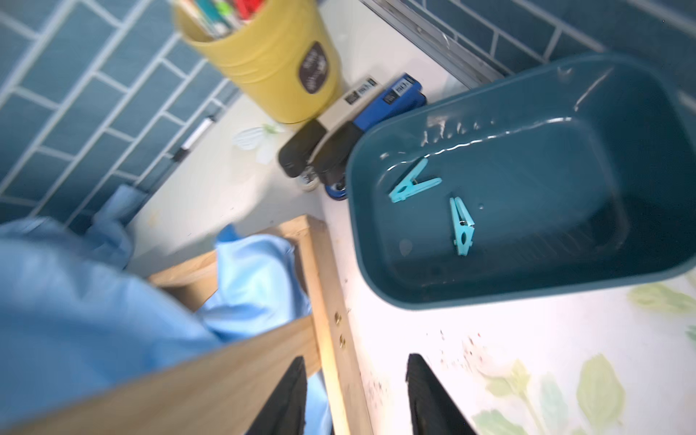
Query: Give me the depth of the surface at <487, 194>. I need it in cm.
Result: roughly 26.0 cm
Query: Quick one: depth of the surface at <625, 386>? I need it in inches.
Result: roughly 8.1 in
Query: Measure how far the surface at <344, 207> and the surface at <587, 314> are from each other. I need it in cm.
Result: roughly 25.8 cm
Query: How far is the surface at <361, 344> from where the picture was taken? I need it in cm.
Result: roughly 27.5 cm
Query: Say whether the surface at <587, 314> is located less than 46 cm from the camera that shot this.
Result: yes
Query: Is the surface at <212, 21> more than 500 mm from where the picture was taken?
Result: no
